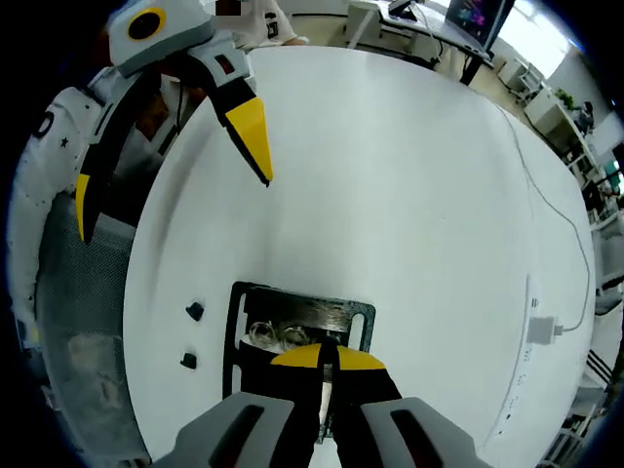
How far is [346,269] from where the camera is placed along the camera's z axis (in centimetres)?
19.2

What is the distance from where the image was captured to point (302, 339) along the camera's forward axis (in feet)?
0.44

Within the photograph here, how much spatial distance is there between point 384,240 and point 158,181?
30.5 cm

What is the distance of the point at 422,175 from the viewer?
0.21 metres

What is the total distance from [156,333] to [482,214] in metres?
0.43

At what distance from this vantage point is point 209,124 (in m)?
0.23

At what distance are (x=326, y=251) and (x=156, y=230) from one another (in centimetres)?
21.3

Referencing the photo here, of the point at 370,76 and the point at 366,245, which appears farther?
the point at 370,76

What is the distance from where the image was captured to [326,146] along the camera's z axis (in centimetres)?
22.2

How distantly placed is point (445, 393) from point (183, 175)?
0.42m

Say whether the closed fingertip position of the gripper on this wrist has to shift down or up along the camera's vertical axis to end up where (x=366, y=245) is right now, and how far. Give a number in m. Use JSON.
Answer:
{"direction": "up", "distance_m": 0.064}

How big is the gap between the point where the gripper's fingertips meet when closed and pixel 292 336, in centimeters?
2.5

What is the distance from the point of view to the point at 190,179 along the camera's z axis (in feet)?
0.70

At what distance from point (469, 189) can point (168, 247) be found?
1.254 ft

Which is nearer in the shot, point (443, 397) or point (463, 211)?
point (443, 397)

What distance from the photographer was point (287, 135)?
0.23 m

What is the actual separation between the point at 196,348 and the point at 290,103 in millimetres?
330

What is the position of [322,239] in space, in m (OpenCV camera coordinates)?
(0.002, -0.008, 0.198)

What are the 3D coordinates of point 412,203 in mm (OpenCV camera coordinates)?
(101, -48, 207)

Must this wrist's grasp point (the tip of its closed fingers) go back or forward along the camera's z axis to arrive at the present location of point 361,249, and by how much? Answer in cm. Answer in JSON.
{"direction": "forward", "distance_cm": 7.1}

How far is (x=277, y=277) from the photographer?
0.624 feet

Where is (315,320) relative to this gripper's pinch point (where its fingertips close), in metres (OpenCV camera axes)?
(-0.008, -0.010, 0.014)

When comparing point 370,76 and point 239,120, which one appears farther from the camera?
point 370,76

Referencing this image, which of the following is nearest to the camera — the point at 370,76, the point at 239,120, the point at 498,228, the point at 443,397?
the point at 239,120

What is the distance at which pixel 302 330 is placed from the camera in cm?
13.7

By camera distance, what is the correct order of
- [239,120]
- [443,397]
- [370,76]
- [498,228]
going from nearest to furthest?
[239,120] < [443,397] < [498,228] < [370,76]

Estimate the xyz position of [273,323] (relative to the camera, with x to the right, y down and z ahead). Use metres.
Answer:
(-0.034, 0.054, 0.139)
